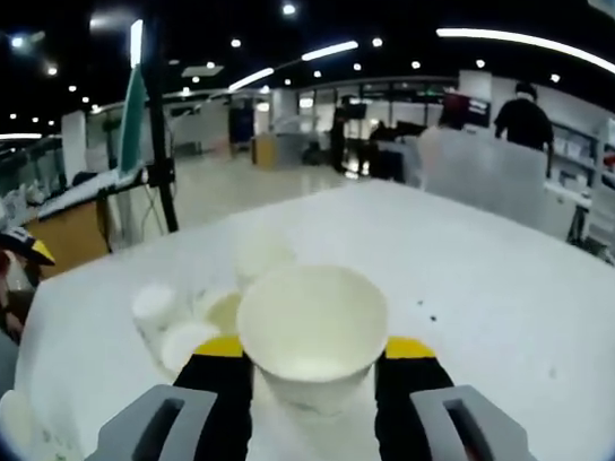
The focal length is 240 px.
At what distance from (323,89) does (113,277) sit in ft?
18.934

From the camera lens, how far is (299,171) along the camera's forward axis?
4950mm

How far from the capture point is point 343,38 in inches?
130.31

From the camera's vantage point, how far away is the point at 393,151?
3.966 meters

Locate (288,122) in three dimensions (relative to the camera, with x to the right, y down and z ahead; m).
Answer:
(-0.432, -2.475, 5.094)

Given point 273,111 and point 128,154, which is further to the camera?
point 273,111

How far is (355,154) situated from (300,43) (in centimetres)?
258.3

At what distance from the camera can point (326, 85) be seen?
16.020 ft

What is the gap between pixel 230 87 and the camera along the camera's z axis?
476.2 cm

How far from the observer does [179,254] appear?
41.5 centimetres

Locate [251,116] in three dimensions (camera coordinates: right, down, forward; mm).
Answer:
(-1334, -2698, 5133)

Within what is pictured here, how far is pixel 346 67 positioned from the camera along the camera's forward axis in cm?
463.0

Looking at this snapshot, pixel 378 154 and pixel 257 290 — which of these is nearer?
pixel 257 290

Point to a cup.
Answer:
(312, 323)

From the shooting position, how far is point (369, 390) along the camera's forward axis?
0.184 metres

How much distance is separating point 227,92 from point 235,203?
3432mm

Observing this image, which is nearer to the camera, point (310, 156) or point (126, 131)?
point (126, 131)

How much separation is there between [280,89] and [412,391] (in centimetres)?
593.0
